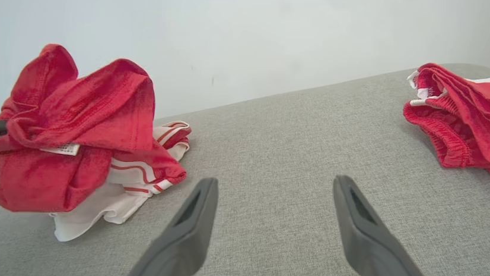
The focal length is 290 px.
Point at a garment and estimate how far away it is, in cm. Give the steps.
Pixel: (78, 120)
Endpoints: (50, 215), (138, 65)
Apparent span = sqrt((138 - 50)^2 + (215 - 65)^2) = 174 px
Real span ≈ 14.1 cm
Depth = focal length * real span / apparent span = 290 * 14.1 / 174 = 23.5 cm
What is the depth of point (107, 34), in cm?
55.2
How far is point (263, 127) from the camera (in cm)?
36.0
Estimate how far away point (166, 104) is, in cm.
63.6
